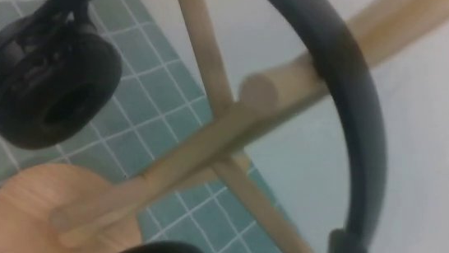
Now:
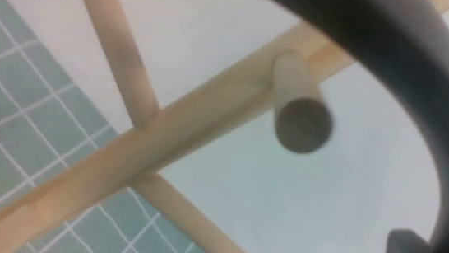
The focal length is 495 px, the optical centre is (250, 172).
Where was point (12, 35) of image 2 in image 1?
[157, 54]
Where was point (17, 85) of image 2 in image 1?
[157, 94]
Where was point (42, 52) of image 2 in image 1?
[179, 68]
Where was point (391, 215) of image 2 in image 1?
out of view
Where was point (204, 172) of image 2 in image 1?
[310, 176]
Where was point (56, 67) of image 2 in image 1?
[189, 80]
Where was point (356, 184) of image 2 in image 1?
out of view
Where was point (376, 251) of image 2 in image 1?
out of view
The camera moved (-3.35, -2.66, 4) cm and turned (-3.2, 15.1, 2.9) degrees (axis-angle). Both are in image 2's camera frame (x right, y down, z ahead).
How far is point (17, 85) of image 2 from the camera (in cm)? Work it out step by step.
In image 1: (157, 94)
Lens distortion: small
Without the rotation = (157, 94) rotated by (3.2, -15.1, -2.9) degrees = (4, 65)
Shift in y = 65 − 85 = -20 px
Pixels from centre = 65 − 172 = -107 px
Depth = (focal length × move down − pixels from centre × move ahead) / shift = (495 × (-2.66) − (-107) × 4) / (-20) = (-1316.7 − (-428)) / (-20) = -888.7 / (-20) = 44.4 cm
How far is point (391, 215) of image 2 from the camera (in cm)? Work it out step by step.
In image 1: out of view, so can't triangulate
Depth by eye ≈ 48.6 cm
